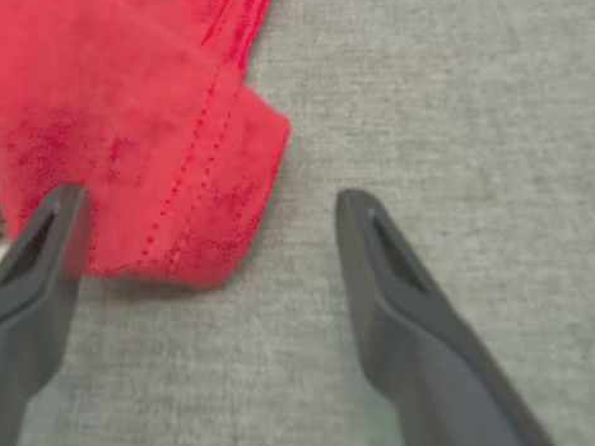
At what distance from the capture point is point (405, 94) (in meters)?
0.14

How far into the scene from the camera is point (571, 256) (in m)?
0.12

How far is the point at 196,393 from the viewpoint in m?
0.10

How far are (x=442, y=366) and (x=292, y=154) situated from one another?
0.06 metres

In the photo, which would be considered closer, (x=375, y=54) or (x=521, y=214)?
(x=521, y=214)

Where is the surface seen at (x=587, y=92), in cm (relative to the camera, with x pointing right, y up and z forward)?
(6.0, 2.8, 13.6)

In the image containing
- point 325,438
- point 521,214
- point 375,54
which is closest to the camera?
point 325,438

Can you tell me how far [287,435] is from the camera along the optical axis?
0.10m

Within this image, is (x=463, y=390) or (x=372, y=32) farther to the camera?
(x=372, y=32)

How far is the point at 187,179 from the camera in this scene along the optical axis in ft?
0.37

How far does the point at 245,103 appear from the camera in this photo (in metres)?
0.12

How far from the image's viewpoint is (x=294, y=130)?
5.22 inches

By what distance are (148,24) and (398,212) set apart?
61 millimetres

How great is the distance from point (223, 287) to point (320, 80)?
54mm

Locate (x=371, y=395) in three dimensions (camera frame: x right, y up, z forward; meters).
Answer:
(0.011, -0.027, 0.103)

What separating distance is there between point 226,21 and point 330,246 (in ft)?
0.22

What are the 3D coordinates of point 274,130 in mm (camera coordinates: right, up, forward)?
(-4, 18, 119)

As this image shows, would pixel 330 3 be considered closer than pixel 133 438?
No

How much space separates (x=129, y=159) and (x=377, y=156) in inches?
1.95

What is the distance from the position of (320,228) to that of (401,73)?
1.76 inches

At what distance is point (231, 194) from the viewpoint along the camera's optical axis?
0.373ft

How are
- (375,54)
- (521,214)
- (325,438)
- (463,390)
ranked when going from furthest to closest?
1. (375,54)
2. (521,214)
3. (325,438)
4. (463,390)

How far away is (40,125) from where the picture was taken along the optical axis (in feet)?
0.35
